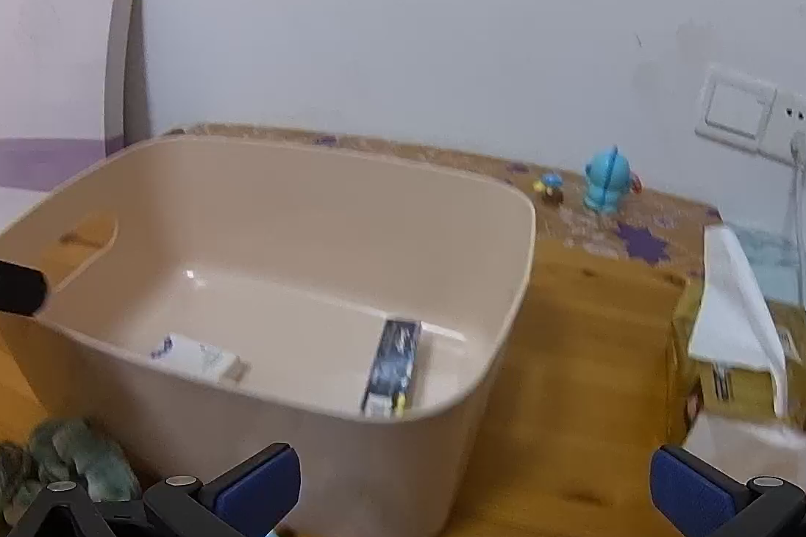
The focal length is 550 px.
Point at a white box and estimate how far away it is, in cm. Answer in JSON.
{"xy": [196, 357], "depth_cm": 31.6}
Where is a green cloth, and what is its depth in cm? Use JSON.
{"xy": [47, 466], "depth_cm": 20.4}
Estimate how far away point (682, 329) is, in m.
0.34
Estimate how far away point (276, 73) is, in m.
0.65
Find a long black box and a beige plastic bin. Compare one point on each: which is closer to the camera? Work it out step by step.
Long black box: pixel (393, 367), depth: about 32.3 cm
Beige plastic bin: pixel (370, 444), depth: about 17.8 cm
Comparison: 17.8 < 32.3
Closer to the camera: beige plastic bin
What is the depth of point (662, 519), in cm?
28.6
